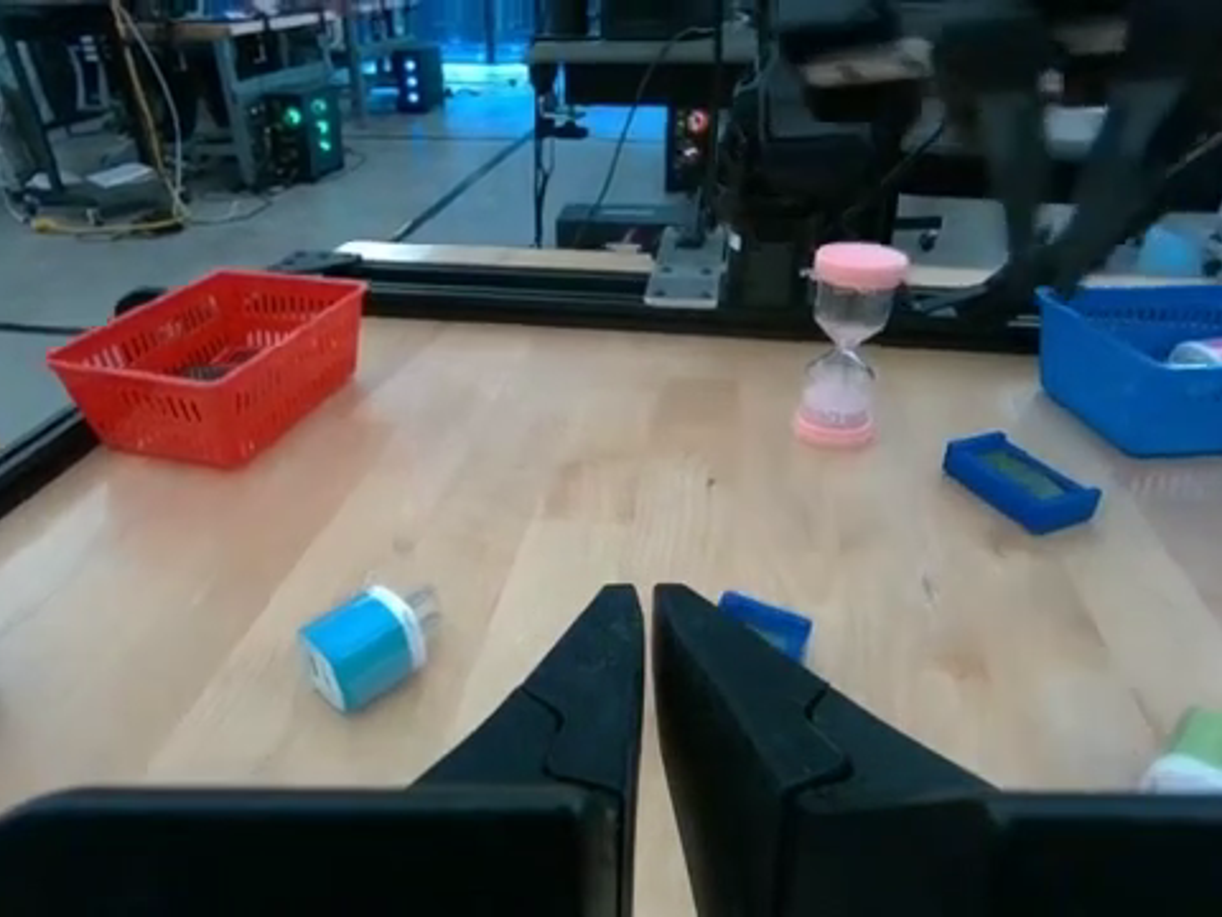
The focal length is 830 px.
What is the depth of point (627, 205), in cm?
327.9
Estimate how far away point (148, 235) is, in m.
3.694
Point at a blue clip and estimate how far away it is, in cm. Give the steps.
Location: (1009, 480)
Edges: (951, 444), (1080, 520)
Size in pixels = sqrt((1080 - 951)^2 + (520 - 444)^2) = 150 px
Real size: about 6.5 cm
Distance = focal length * real size / size in pixels = 830 * 6.5 / 150 = 36.0 cm
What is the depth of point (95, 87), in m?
3.824
